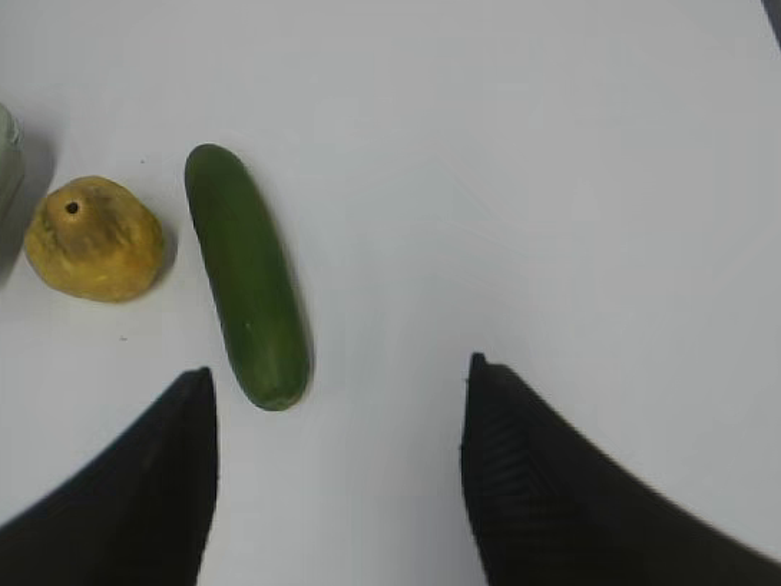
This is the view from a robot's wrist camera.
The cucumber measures 4 centimetres across.
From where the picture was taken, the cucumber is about 35 centimetres away.
